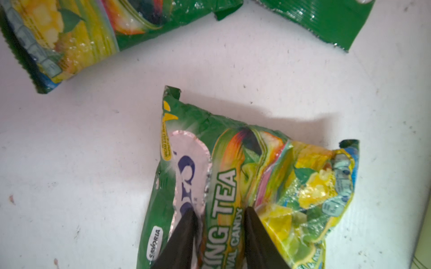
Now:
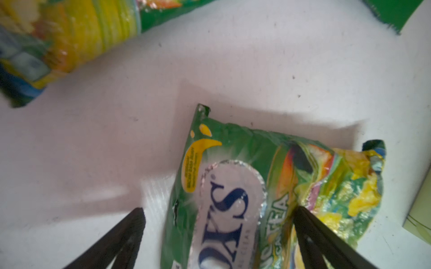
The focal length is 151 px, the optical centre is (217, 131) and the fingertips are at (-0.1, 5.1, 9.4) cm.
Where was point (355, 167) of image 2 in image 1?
[303, 157]
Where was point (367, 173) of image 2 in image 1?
[319, 167]
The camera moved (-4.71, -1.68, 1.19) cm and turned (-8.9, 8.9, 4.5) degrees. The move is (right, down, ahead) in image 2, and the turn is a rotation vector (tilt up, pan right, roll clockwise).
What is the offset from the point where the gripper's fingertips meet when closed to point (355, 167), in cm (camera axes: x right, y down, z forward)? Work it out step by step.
Match in image 1: (303, 157)
Lens distortion: small
With the camera's turn undone = (303, 157) rotated by (8.9, -8.9, -4.5) degrees = (274, 127)
Parallax in x = 274 - 355 = -81 px
Pixels from centre = 274 - 217 = 57 px
Depth = (focal length × move right - pixels from centre × move ahead) / parallax = (151 × (-4.71) - 57 × 1.19) / (-81) = (-711.21 - 67.83) / (-81) = -779.04 / (-81) = 9.6 cm
Right of the camera ≈ 8.8 cm
Down from the camera ≈ 2.1 cm
Offset = (right, down, depth) - fingertips = (8.8, 2.1, 9.6) - (-0.1, 5.1, 9.4) = (8.9, -3.0, 0.2) cm
Would closing now pinch that exact spot? no
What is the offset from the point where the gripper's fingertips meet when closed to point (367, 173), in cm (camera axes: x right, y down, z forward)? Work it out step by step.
Match in image 1: (319, 167)
Lens distortion: small
With the camera's turn undone = (319, 167) rotated by (8.9, -8.9, -4.5) degrees = (288, 135)
Parallax in x = 288 - 367 = -79 px
Pixels from centre = 288 - 217 = 71 px
Depth = (focal length × move right - pixels from centre × move ahead) / parallax = (151 × (-4.71) - 71 × 1.19) / (-79) = (-711.21 - 84.49) / (-79) = -795.7 / (-79) = 10.1 cm
Right of the camera ≈ 10.1 cm
Down from the camera ≈ 2.6 cm
Offset = (right, down, depth) - fingertips = (10.1, 2.6, 10.1) - (-0.1, 5.1, 9.4) = (10.2, -2.5, 0.7) cm
Would closing now pinch that exact spot? no
